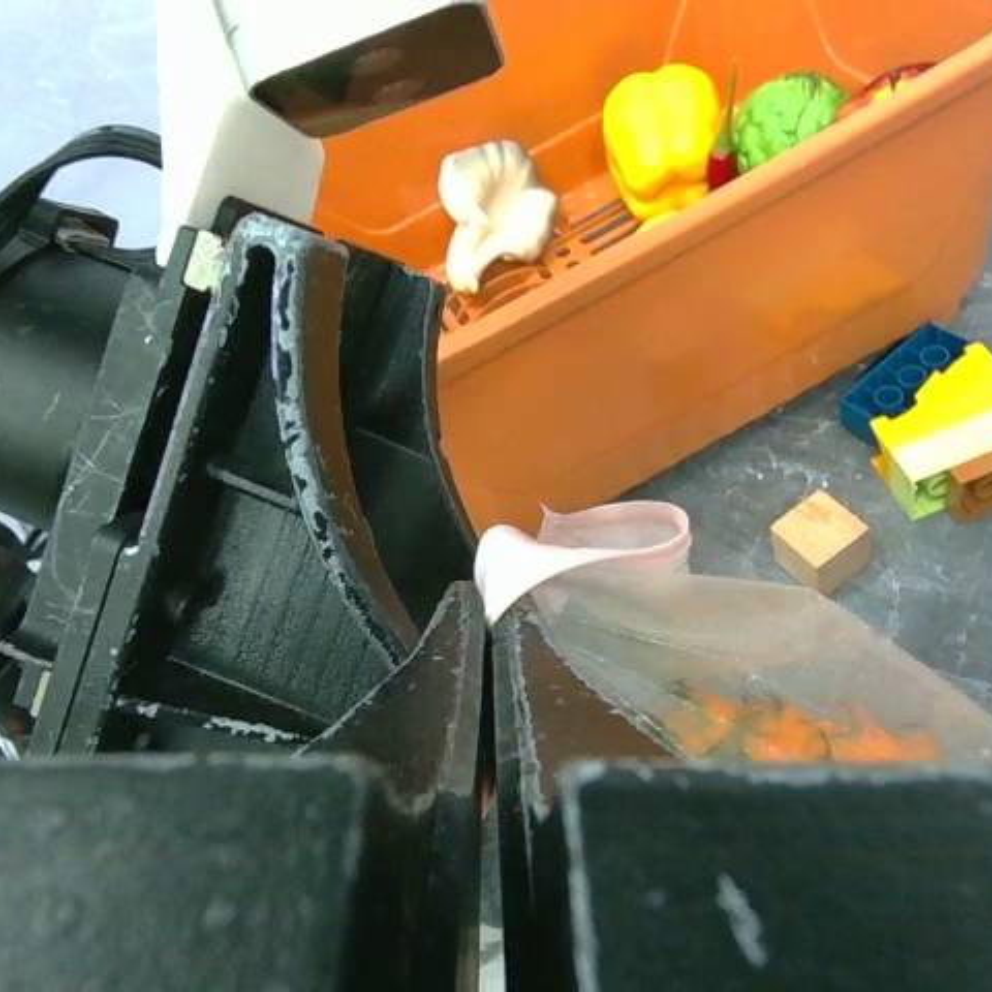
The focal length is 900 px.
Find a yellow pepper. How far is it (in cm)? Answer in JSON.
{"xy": [660, 108], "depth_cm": 50.3}
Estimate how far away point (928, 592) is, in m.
0.382
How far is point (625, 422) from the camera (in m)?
0.395
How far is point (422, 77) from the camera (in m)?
0.170
